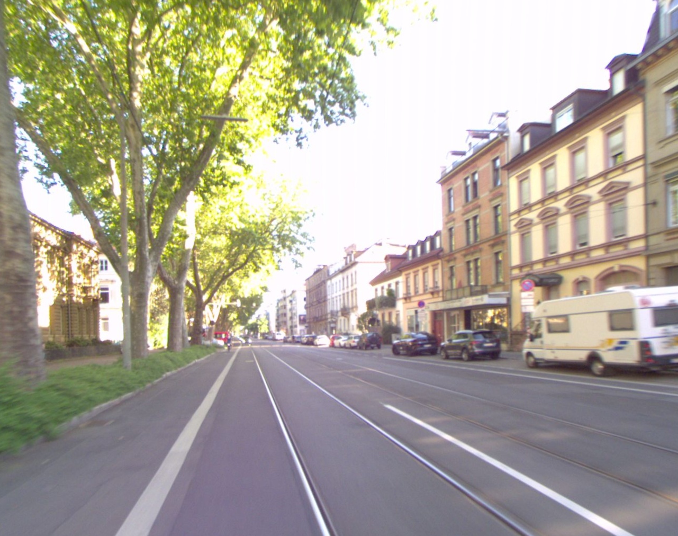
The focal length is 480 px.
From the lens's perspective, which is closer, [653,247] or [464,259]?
[653,247]

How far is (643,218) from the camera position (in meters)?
23.5

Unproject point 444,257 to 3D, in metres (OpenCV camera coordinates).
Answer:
(9.01, -0.65, 43.94)

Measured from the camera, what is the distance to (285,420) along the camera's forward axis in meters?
8.94

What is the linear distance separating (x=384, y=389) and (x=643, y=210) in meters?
16.8

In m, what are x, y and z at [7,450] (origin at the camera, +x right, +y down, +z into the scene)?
(-4.31, 2.35, 5.61)

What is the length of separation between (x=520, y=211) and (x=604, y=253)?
7835mm

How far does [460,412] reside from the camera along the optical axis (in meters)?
9.65

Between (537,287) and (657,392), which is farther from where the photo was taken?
(537,287)

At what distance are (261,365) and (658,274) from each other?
1864 centimetres

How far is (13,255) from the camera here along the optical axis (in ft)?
26.6

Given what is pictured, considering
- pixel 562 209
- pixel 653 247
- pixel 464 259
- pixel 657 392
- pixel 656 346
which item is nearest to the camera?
pixel 657 392

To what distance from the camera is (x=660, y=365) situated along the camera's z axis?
14721mm

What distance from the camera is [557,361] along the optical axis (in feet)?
61.1

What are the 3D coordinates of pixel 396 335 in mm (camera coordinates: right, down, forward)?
(6013, 7488, 52457)

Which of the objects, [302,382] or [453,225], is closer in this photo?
[302,382]

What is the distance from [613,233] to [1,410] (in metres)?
26.5

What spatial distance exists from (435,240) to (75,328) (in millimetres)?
33340

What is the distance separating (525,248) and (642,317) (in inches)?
711

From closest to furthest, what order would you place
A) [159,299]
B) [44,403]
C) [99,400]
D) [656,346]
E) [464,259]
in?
1. [44,403]
2. [99,400]
3. [656,346]
4. [464,259]
5. [159,299]

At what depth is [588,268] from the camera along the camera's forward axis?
2676 centimetres

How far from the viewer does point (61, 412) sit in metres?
7.80

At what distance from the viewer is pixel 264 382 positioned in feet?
53.8
